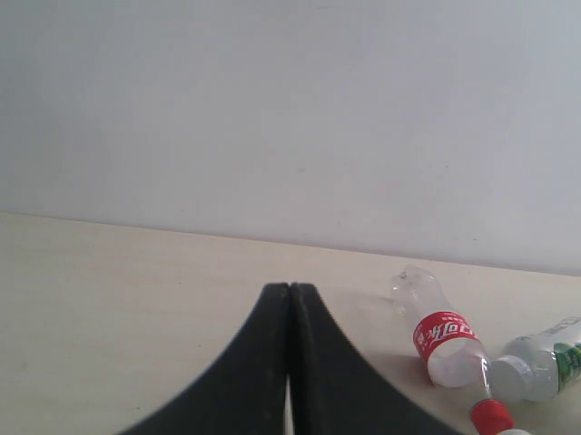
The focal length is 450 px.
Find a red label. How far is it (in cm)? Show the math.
Location: (442, 326)
Endpoints: (415, 344), (466, 321)
Apparent size = √((466 - 415)² + (344 - 321)²) = 56 px
Real size ≈ 5.6 cm
Depth = focal length · real size / apparent size = 450 · 5.6 / 56 = 45.0 cm
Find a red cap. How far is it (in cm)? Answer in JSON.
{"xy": [491, 419], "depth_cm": 38.1}
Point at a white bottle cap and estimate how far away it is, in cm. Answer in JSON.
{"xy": [511, 378], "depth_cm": 43.4}
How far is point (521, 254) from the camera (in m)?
0.78
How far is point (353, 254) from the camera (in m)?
0.71
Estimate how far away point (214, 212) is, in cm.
68.6
